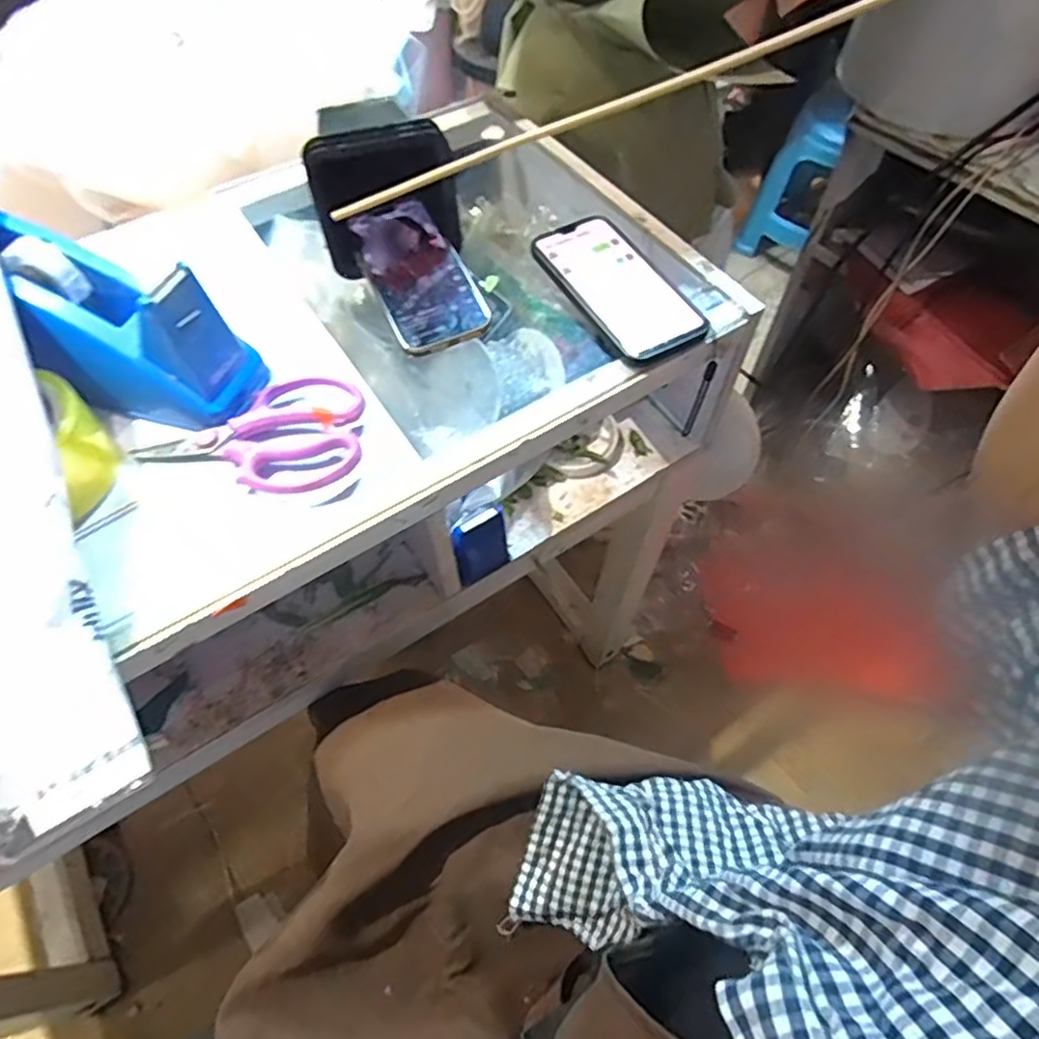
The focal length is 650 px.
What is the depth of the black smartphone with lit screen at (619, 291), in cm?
51.7
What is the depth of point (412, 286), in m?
0.509
